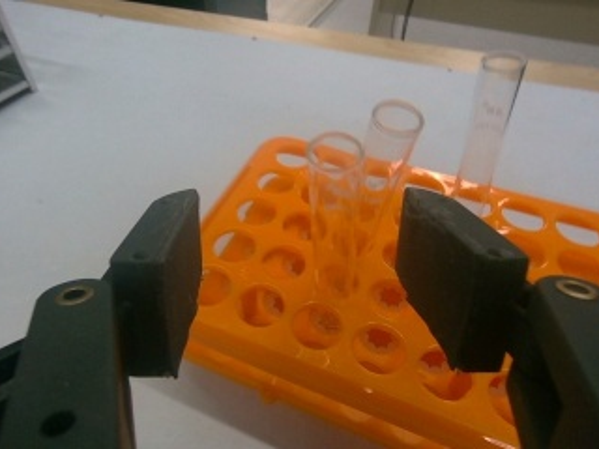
What distance is the orange rack at (538, 247) from the camera at? No need to be exact. Write numbers in words.
Answer: One hundred seventy-eight millimetres.
Can you tell how far the spot at (354, 131) is from the camera? No need to be exact. Write numbers in words.
Answer: Three hundred sixteen millimetres.
Distance from the orange rack at (538, 247) to the spot at (397, 64)? No need to be exact. Write numbers in words.
Answer: Two hundred seventy-two millimetres.
Taking the white table at (60, 169) as the closer one, how much farther is the spot at (590, 58)? No need to be exact. Write numbers in words.
Answer: One thousand five hundred seventy-seven millimetres.
What's the camera depth reading for the spot at (277, 391)? No need to be exact. Write numbers in words.
Answer: One hundred fifty-two millimetres.
What distance separates the white table at (60, 169) from the spot at (427, 304)? No need to be exact. Write numbers in words.
Answer: Two hundred seventy-one millimetres.
The spot at (154, 191) vs the spot at (397, 64): is the first one nearer the camera? (Y/N)
Answer: Y.
